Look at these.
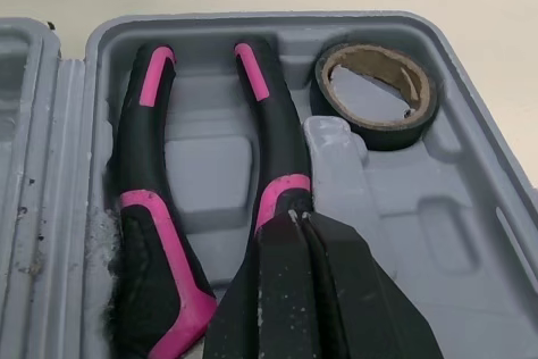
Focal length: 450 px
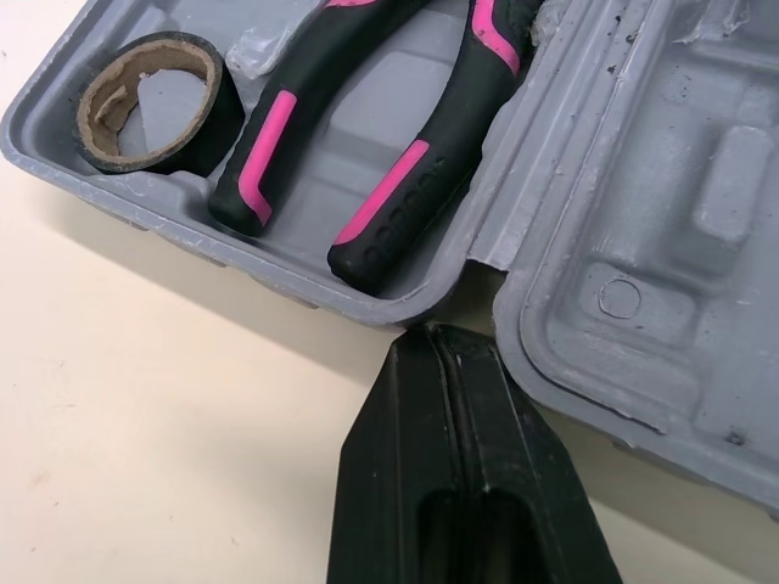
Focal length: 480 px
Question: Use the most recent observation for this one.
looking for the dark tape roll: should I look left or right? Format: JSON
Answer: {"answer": "left"}

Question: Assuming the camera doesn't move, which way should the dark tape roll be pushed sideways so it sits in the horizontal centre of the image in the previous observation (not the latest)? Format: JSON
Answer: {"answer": "left"}

